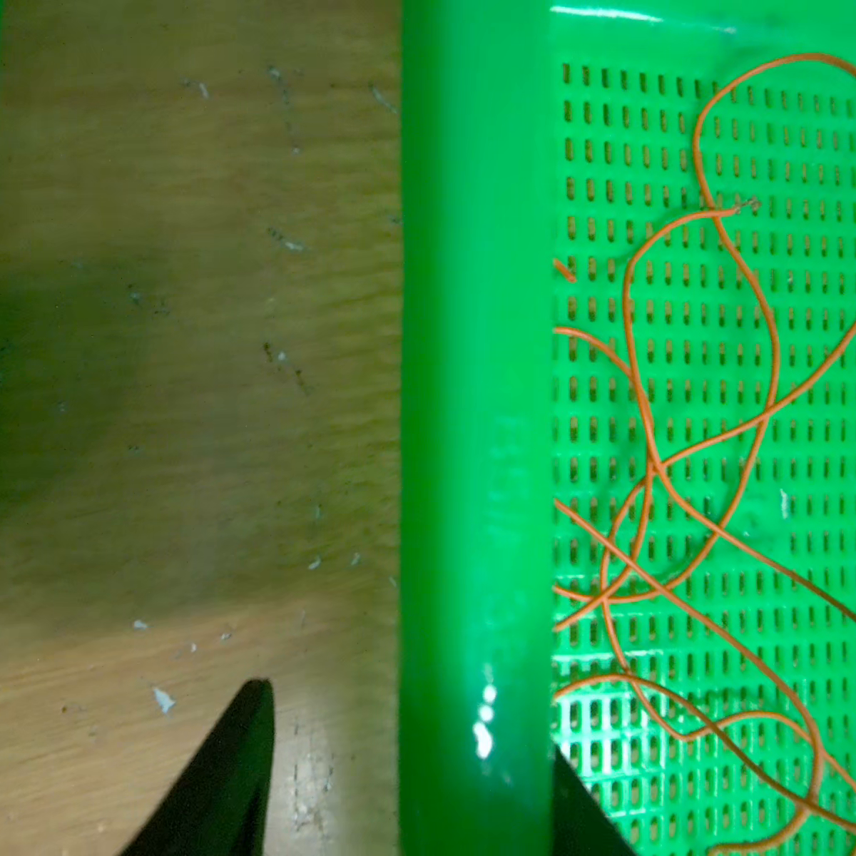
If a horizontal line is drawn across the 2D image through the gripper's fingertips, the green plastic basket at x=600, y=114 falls above it.
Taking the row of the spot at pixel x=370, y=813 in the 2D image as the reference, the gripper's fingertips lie above it.
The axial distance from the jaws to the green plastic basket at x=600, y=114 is 11.5 cm.
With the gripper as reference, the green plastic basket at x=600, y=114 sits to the right.
